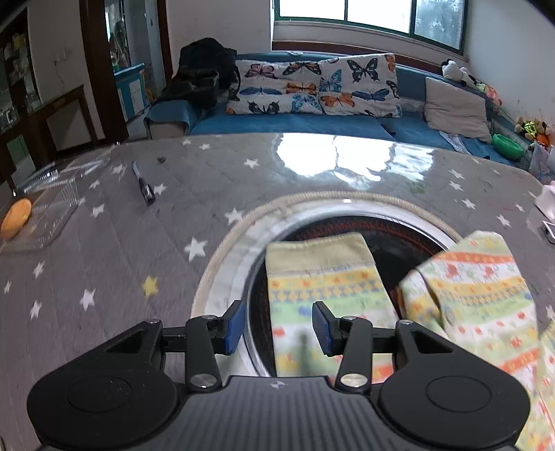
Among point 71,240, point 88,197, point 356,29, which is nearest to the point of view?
point 71,240

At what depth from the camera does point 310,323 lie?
0.656 feet

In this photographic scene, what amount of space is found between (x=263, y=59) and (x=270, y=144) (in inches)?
60.94

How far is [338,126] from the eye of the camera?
1.336 m

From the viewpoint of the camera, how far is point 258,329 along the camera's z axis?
0.200 meters

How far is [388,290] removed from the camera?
0.734ft

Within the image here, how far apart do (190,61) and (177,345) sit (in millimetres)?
1819

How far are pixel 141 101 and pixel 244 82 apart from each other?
222.0cm

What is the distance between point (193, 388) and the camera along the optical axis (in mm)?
57

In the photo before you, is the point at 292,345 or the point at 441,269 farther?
the point at 441,269

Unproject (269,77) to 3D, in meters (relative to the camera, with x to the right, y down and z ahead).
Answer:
(-0.063, -1.102, 1.457)

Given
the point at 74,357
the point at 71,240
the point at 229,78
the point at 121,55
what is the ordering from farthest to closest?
the point at 121,55, the point at 229,78, the point at 71,240, the point at 74,357

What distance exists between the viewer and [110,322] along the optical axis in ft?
0.637

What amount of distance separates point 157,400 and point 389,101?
1.953 metres

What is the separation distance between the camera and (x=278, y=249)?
25.0 cm

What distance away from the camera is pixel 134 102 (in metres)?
2.546

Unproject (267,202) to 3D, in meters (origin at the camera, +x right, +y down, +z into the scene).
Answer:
(-0.014, -0.051, 0.309)

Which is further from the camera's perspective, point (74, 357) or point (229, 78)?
point (229, 78)

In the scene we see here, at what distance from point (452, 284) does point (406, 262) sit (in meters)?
0.058

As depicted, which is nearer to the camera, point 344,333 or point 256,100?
point 344,333

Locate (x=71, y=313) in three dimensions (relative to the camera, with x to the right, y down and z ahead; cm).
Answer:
(-21.4, 7.2, 19.6)

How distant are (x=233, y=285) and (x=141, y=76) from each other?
12.105 feet

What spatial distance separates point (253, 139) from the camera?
43.9 centimetres
